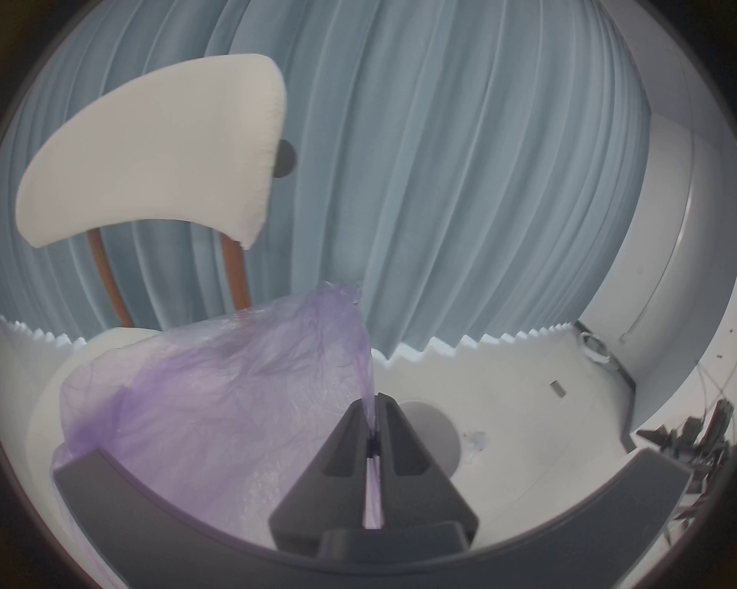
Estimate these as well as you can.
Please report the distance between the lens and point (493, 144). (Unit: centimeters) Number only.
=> 43.9
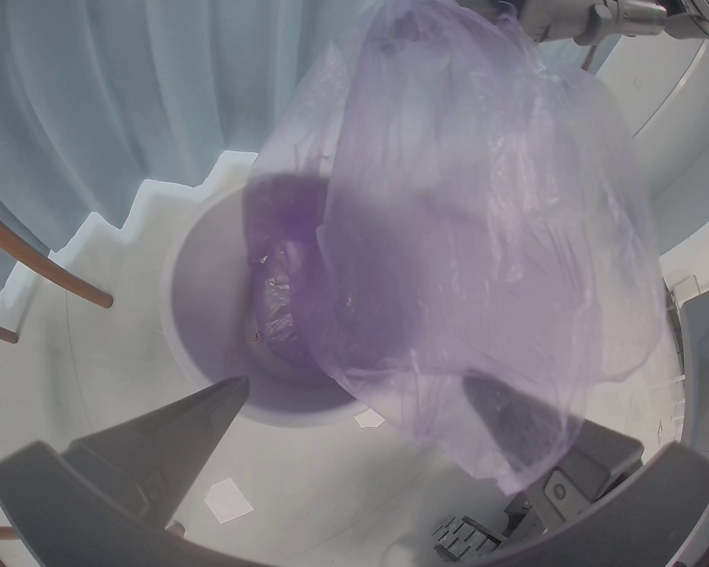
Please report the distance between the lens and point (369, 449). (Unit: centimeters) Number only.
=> 33.5
